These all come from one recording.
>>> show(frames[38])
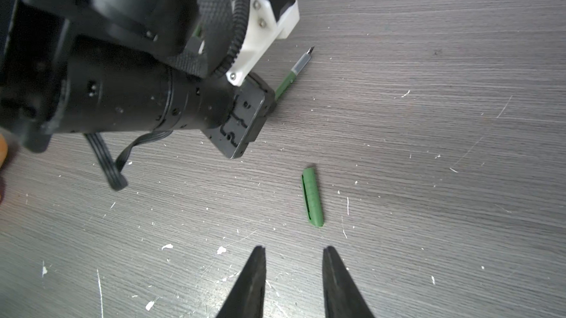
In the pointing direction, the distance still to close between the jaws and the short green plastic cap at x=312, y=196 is 12.0 cm.
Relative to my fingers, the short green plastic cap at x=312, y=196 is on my right.
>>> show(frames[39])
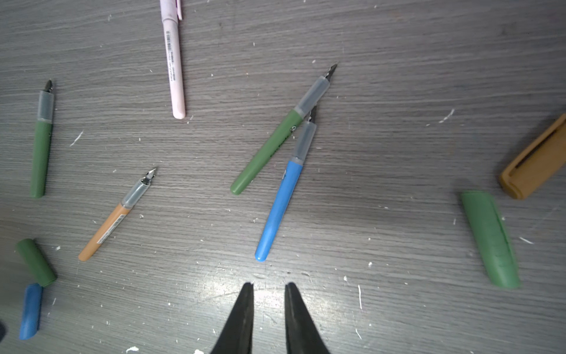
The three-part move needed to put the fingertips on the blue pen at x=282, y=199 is 0.6 cm to the right, 0.5 cm up and 7.1 cm forward.
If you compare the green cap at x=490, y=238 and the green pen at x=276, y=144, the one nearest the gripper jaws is the green pen.
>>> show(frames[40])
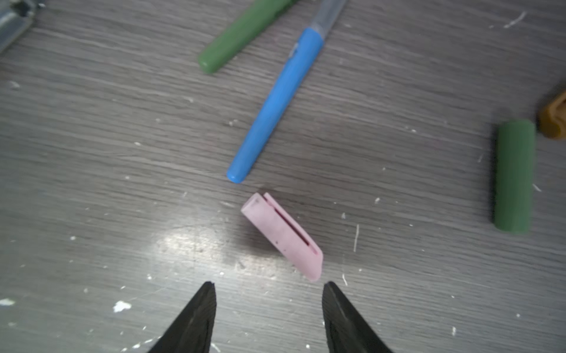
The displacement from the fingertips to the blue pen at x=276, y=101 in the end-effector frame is 0.1 cm to the right, 7.6 cm up and 4.4 cm forward.
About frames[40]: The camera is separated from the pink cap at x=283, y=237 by 11.9 cm.
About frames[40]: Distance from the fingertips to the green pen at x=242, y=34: 12.0 cm.
